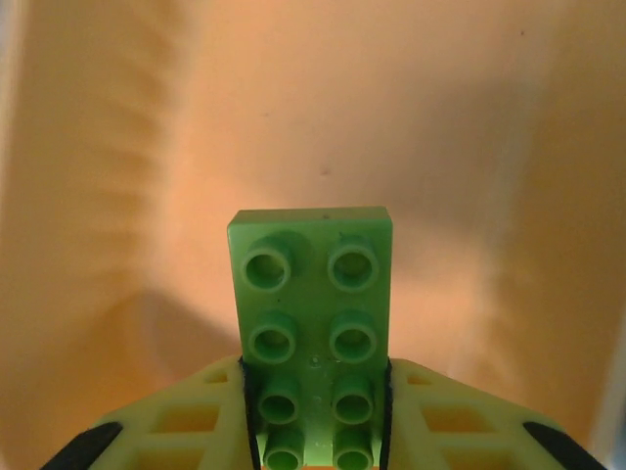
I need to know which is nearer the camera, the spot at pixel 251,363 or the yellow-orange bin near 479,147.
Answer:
The spot at pixel 251,363
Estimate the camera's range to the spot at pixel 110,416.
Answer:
Around 6.4 centimeters
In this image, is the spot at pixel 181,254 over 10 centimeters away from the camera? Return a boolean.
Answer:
True
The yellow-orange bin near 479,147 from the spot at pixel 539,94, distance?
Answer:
Around 2.5 centimeters
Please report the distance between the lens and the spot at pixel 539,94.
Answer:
Around 13.1 centimeters
